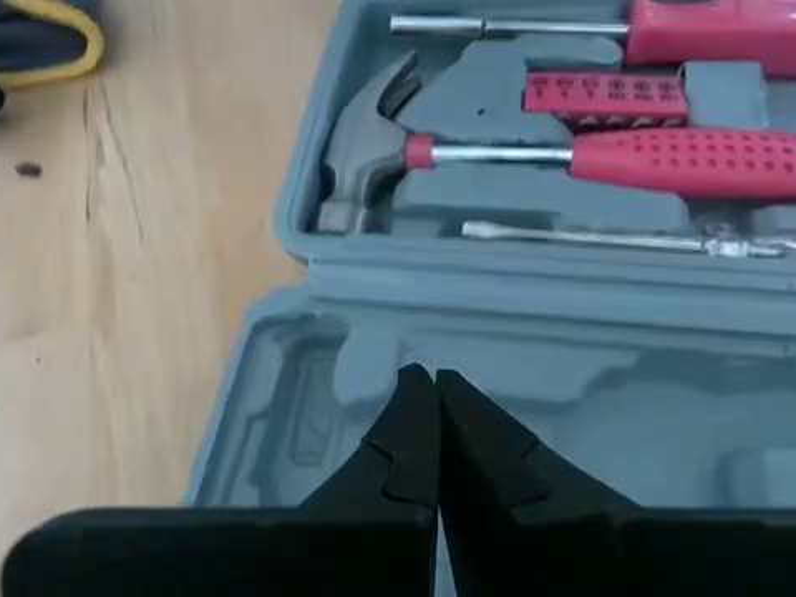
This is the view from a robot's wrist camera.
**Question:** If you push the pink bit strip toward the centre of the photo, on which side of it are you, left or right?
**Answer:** Right

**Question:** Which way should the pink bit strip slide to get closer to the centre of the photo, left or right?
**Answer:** Left

